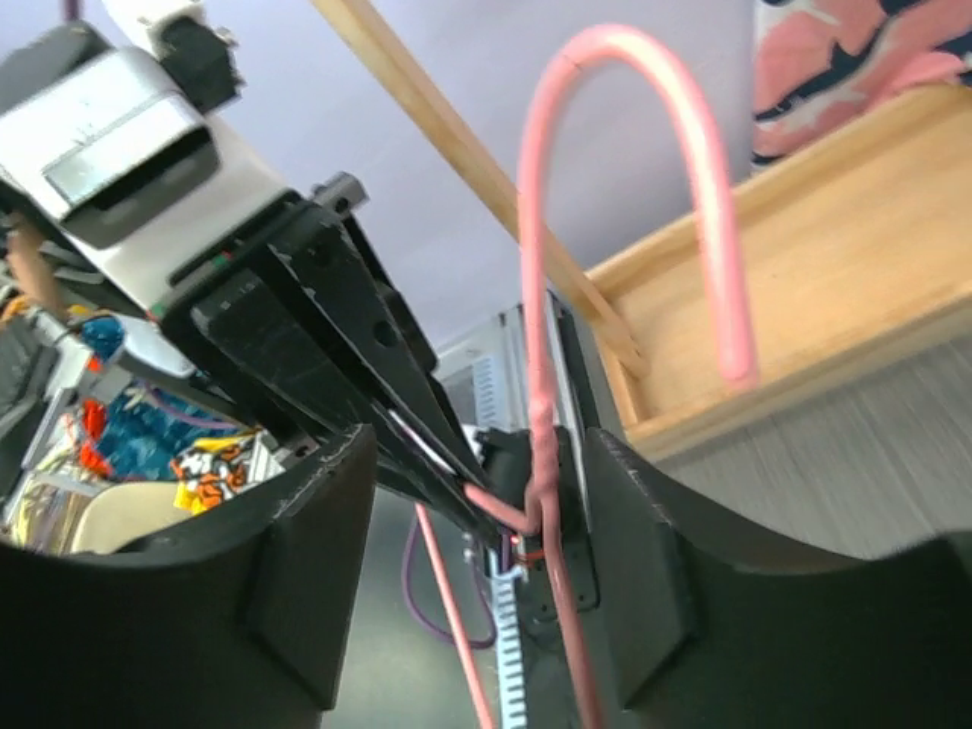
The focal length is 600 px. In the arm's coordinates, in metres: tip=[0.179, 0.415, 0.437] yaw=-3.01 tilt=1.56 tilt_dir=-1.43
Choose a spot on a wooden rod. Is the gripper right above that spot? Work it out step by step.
Wooden rod: pixel (453, 143)
Going straight down, the gripper lands at: (806, 704)
Error right in the picture: about -0.072 m
Error up in the picture: about 0.298 m
Picture right, in the arm's axes = (cos(yaw), sin(yaw)) = (cos(-3.01), sin(-3.01)) = (-0.991, -0.131)
Picture up, in the arm's axes = (-sin(yaw), cos(yaw)) = (0.131, -0.991)
Move = error right * picture right + error up * picture up = -0.072 * (-0.991, -0.131) + 0.298 * (0.131, -0.991) = (0.110, -0.286) m
New position = tip + move = (0.179, 0.415) + (0.110, -0.286) = (0.289, 0.129) m
Length of the move = sqrt(0.110^2 + (-0.286)^2) = 0.306 m
Lined up (within 0.02 m)? 0.306 >= 0.02, so no
